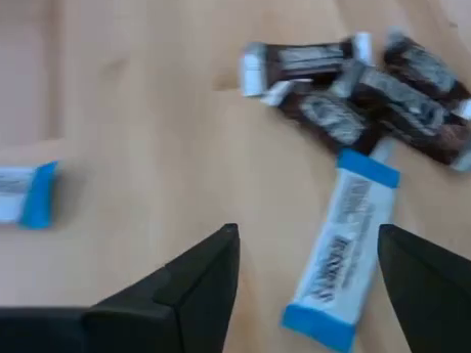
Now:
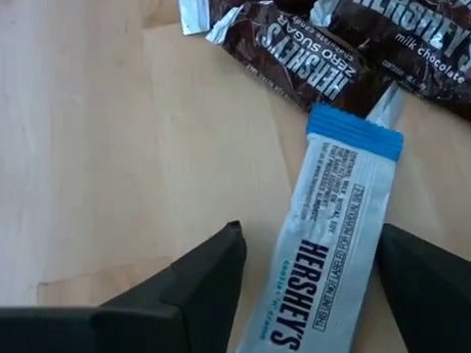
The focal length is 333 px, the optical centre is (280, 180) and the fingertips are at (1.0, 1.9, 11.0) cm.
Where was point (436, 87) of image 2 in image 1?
[416, 138]
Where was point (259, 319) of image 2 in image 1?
[307, 283]
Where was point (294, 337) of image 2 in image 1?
[328, 293]
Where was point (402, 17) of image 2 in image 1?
[395, 93]
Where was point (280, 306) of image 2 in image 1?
[318, 276]
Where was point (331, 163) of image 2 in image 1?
[354, 188]
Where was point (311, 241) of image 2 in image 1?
[340, 236]
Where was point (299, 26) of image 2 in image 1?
[329, 97]
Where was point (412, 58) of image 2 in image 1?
[400, 118]
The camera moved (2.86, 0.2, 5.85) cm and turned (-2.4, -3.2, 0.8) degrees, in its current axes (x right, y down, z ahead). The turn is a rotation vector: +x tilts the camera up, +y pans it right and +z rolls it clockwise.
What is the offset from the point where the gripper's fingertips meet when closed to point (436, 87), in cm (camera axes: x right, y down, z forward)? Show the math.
Same point in image 1: (416, 138)
Lens distortion: small
Corrected for the turn = (416, 138) rotated by (2.4, 3.2, -0.8) degrees = (438, 120)
Shift in y = 120 - 87 = 33 px
Pixels from centre = 120 - 180 = -60 px
Depth = (focal length * move down - pixels from centre * move ahead) / shift = (333 * 0.2 - (-60) * 5.85) / 33 = (66.6 - (-351)) / 33 = 417.6 / 33 = 12.7 cm
Right of the camera = (x - centre x) * depth / focal length = (436 - 280) * 12.7 / 333 = 5.9 cm
Down from the camera = (y - centre y) * depth / focal length = (87 - 180) * 12.7 / 333 = -3.5 cm
From the fingertips = (right, down, depth) - fingertips = (5.9, -3.5, 12.7) - (1.0, 1.9, 11.0) = (4.9, -5.4, 1.7) cm
Is that point where the fingertips would close? no
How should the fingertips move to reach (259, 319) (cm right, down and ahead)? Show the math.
Same point in image 1: (307, 283)
Lens distortion: small
Corrected for the turn = (307, 283) rotated by (2.4, 3.2, -0.8) degrees = (327, 268)
Shift in x = 327 - 259 = 68 px
Pixels from centre = 327 - 280 = 47 px
Depth = (focal length * move right - pixels from centre * move ahead) / shift = (333 * 2.86 - 47 * 5.85) / 68 = (952.38 - 274.95) / 68 = 677.43 / 68 = 10.0 cm
Right of the camera = (x - centre x) * depth / focal length = (259 - 280) * 10.0 / 333 = -0.6 cm
Down from the camera = (y - centre y) * depth / focal length = (319 - 180) * 10.0 / 333 = 4.2 cm
From the fingertips = (right, down, depth) - fingertips = (-0.6, 4.2, 10.0) - (1.0, 1.9, 11.0) = (-1.6, 2.3, -1.0) cm
Is that point where the fingertips would close? no
